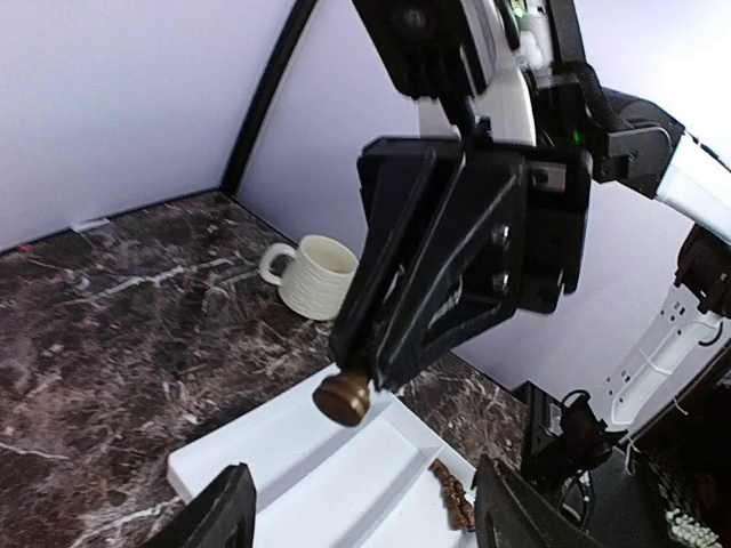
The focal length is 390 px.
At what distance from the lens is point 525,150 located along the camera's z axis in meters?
0.14

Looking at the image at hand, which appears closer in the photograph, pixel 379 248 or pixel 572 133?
pixel 379 248

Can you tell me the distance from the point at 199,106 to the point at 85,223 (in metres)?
0.27

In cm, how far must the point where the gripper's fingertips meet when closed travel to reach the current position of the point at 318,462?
31.4

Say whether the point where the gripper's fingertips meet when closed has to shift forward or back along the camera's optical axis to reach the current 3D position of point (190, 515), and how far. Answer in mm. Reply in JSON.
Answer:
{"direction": "back", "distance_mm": 27}

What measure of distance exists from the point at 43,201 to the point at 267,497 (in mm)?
470

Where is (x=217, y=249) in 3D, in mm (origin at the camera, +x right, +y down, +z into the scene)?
(-216, -41, 585)

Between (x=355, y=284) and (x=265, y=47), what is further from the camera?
(x=265, y=47)

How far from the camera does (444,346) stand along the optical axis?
13.3cm

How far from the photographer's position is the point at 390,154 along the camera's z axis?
6.10 inches

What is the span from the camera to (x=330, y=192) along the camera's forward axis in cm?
73.1

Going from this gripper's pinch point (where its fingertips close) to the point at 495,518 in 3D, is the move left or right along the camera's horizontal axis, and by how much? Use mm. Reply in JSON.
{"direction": "right", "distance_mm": 32}

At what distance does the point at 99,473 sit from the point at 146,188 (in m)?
0.48

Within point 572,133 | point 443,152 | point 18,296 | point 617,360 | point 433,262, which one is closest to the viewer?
point 433,262

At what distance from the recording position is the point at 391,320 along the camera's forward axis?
0.11 m

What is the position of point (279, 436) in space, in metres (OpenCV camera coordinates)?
(-0.079, 0.165, 0.376)

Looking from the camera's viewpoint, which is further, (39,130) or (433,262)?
(39,130)

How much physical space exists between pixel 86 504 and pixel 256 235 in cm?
50.9

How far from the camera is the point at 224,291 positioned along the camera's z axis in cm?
52.0

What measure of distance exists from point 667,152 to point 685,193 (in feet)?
0.17

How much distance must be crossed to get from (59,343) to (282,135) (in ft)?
1.84

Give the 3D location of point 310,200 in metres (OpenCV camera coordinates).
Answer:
(-0.089, -0.147, 0.752)

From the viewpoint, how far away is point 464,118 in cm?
15.9

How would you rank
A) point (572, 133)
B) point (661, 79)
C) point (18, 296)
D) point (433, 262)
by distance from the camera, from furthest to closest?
point (661, 79) → point (18, 296) → point (572, 133) → point (433, 262)

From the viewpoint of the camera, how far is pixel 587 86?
0.584 ft

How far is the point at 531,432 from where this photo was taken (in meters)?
0.56

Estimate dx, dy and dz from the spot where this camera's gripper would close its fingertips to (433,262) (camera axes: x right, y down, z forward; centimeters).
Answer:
(2.1, -5.8, 2.6)
